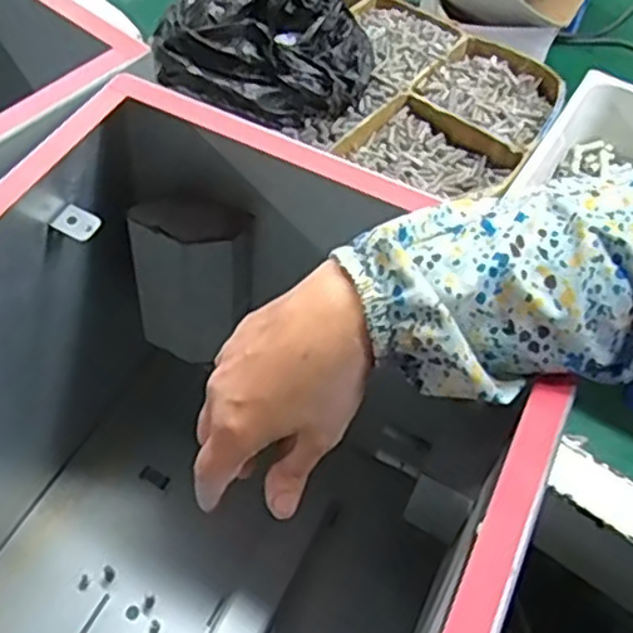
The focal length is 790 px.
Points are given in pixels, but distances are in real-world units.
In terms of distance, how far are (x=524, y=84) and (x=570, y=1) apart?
0.455 feet

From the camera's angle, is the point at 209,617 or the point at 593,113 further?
the point at 593,113

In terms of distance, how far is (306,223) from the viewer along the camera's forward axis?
1.646 feet

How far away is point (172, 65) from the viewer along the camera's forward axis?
673mm

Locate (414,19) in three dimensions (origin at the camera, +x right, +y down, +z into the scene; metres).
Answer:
(0.106, -0.319, 0.826)

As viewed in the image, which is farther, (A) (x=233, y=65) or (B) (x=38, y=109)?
(A) (x=233, y=65)

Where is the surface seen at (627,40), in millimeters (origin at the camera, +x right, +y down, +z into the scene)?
(415, -369, 1047)

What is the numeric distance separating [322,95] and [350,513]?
0.36 metres

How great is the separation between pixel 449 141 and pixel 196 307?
33.6 centimetres

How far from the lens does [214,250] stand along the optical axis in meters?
0.51

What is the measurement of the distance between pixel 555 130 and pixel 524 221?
1.738ft

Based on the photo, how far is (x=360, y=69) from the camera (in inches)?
29.50

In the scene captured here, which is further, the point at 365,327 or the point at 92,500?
the point at 92,500

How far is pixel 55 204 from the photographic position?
0.47 metres

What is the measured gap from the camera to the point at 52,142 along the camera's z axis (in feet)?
1.47

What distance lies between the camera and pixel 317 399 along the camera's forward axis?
0.35 meters

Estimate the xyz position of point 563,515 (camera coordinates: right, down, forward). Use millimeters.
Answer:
(194, 155, 666)

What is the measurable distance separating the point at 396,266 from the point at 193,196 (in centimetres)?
23.4

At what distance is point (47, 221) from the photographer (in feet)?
1.55

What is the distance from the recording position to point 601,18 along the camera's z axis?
110.3 centimetres

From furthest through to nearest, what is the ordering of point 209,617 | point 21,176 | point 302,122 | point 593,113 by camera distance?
1. point 593,113
2. point 302,122
3. point 209,617
4. point 21,176

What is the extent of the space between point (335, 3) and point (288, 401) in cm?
56.2

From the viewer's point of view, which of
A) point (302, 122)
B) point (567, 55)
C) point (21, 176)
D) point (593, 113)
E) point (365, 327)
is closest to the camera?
point (365, 327)
